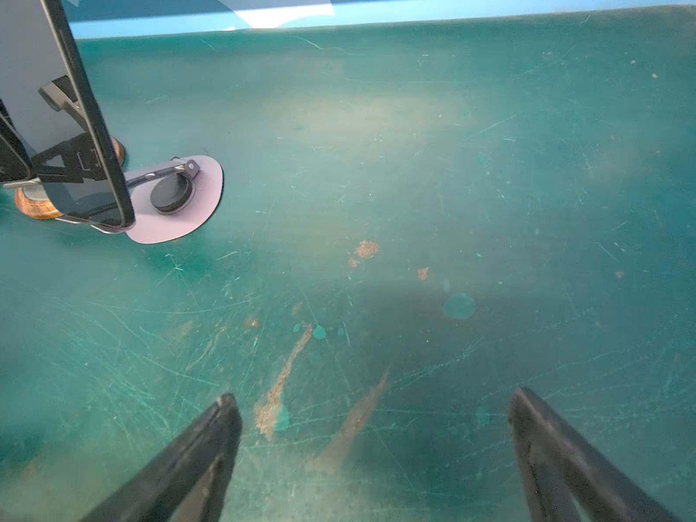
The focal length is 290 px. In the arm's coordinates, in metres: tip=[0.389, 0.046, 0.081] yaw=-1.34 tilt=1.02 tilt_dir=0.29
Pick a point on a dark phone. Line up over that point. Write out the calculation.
Dark phone: pixel (84, 149)
Where the gripper would land: (380, 416)
Offset right in the image ≈ -0.162 m
Offset up in the image ≈ 0.124 m
Image right, in the arm's axes = (cos(yaw), sin(yaw)) = (cos(-1.34), sin(-1.34)) = (0.229, -0.973)
Image up, in the arm's axes = (-sin(yaw), cos(yaw)) = (0.973, 0.229)
Move = offset right · image right + offset up · image up = -0.162 · (0.229, -0.973) + 0.124 · (0.973, 0.229) = (0.084, 0.186) m
Target = tip + move = (0.389, 0.046) + (0.084, 0.186) = (0.473, 0.232) m
Distance to move = √(0.084² + 0.186²) = 0.204 m
Lined up to begin with (within 0.02 m)? 0.204 ≥ 0.02, so no
